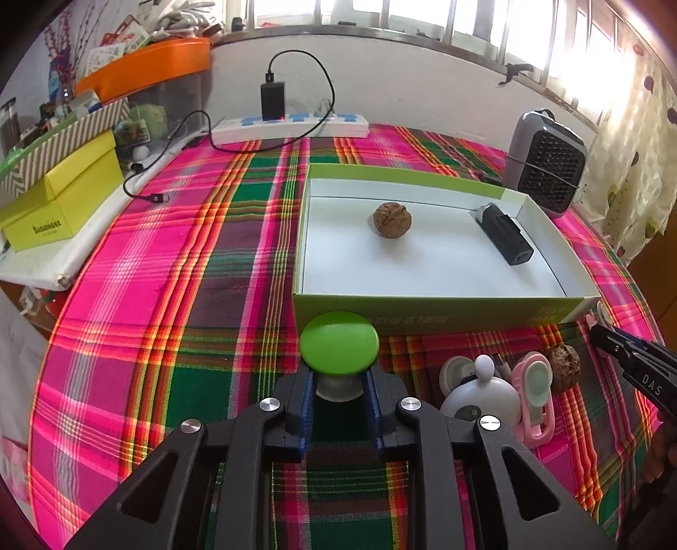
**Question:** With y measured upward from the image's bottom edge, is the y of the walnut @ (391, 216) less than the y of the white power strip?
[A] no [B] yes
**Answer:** B

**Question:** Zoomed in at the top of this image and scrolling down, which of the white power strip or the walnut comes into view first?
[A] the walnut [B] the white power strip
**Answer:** B

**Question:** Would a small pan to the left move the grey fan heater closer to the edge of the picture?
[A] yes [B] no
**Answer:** A

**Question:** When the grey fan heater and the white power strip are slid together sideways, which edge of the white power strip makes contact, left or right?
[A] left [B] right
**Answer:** B

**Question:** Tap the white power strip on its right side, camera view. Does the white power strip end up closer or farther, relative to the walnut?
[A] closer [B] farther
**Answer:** B

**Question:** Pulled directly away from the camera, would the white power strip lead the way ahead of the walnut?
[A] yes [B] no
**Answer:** A

